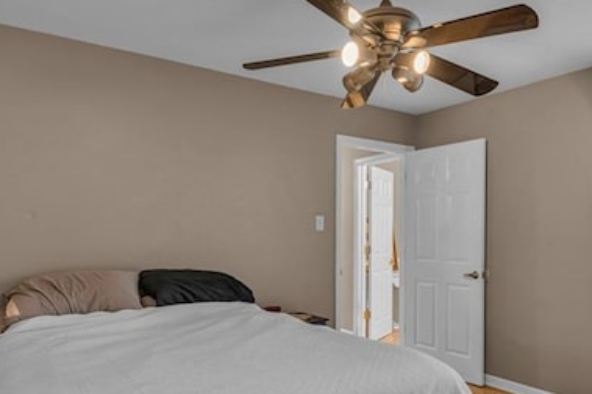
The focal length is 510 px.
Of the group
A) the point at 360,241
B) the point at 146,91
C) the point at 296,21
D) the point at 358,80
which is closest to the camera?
the point at 358,80

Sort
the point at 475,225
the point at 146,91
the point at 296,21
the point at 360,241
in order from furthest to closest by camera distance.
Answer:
1. the point at 360,241
2. the point at 475,225
3. the point at 146,91
4. the point at 296,21

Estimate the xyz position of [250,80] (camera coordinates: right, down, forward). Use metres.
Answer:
(-0.34, -0.88, 3.98)

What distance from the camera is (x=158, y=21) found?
3001 millimetres

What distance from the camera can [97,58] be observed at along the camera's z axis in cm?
337

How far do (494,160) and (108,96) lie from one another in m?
2.97

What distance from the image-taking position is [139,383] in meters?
1.55

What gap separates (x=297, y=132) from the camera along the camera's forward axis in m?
4.19

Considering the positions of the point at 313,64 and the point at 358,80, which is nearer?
the point at 358,80

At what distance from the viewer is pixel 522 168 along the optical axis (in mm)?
3941

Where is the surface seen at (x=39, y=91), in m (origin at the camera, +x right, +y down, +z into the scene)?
(-1.52, -0.62, 3.16)

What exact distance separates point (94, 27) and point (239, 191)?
1420 millimetres

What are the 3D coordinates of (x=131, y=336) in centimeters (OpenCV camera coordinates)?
(-72, 62, 223)

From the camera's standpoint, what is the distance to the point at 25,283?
2.82m

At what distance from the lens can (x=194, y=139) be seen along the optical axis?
3.69m

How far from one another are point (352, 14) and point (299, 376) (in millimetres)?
1415

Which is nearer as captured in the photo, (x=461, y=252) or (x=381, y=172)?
(x=461, y=252)

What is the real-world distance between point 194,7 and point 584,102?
270cm

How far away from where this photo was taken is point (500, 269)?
13.2 feet

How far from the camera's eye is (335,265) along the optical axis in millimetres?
4305

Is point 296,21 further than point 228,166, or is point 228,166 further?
point 228,166

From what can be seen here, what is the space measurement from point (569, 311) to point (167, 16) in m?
3.32

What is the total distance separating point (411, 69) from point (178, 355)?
5.25 feet
